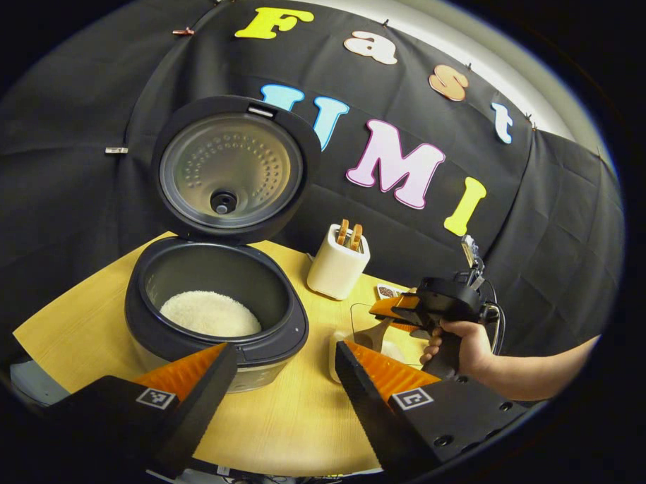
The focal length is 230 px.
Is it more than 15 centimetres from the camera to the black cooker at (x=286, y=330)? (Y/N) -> Y
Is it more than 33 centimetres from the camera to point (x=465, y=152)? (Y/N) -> Y
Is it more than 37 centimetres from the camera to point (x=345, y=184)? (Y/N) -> Y
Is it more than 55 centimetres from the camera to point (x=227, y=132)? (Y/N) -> N
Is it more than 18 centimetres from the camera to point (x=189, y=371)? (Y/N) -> N
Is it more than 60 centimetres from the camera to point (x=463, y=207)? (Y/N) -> Y
